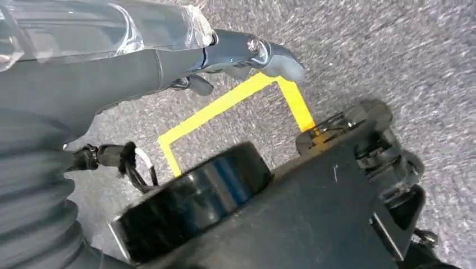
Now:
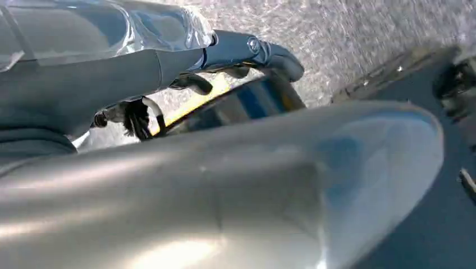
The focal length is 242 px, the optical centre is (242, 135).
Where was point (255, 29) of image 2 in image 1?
hidden
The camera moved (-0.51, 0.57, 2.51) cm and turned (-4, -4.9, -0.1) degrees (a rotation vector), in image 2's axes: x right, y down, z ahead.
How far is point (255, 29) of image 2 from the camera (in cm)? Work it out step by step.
In image 1: hidden, so can't triangulate
Estimated depth ≈ 49.4 cm
